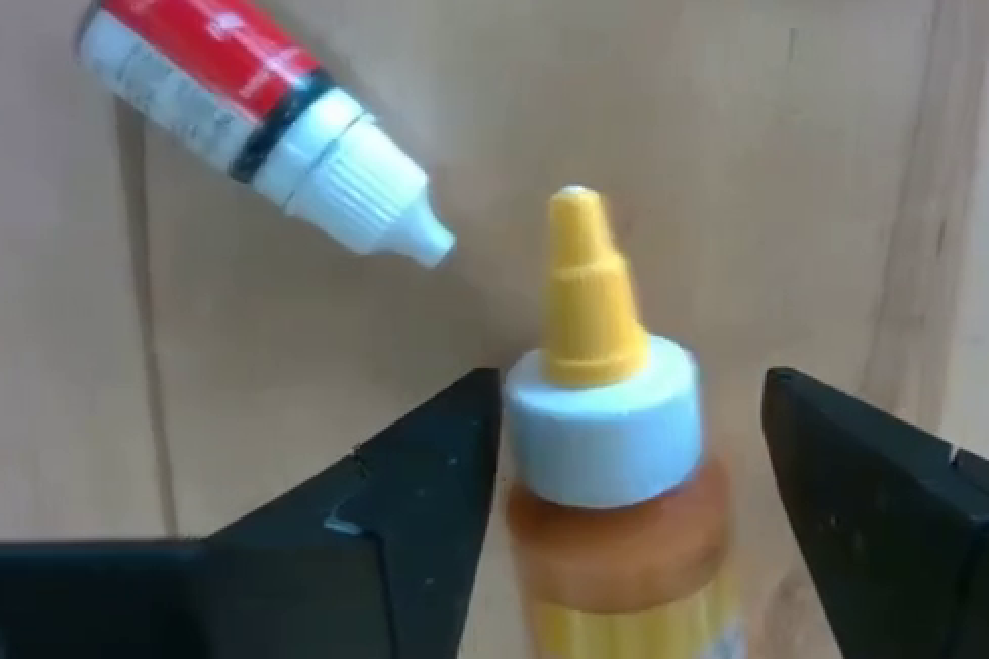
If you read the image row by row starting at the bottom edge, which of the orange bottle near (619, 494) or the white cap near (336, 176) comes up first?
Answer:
the orange bottle
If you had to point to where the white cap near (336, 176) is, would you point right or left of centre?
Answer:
left
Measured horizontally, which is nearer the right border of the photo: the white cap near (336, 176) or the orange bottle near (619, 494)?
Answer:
the orange bottle
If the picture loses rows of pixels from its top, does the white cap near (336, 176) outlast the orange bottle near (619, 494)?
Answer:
no
